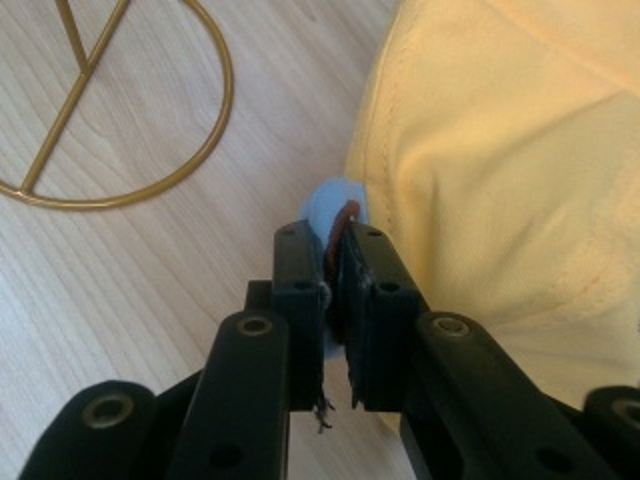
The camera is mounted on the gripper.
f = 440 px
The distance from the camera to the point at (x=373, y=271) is 85 mm.
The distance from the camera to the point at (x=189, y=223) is 227 mm.
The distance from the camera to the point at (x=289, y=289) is 79 mm.
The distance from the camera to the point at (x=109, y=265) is 211 mm.
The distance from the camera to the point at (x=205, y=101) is 246 mm.
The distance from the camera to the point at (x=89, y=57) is 233 mm.
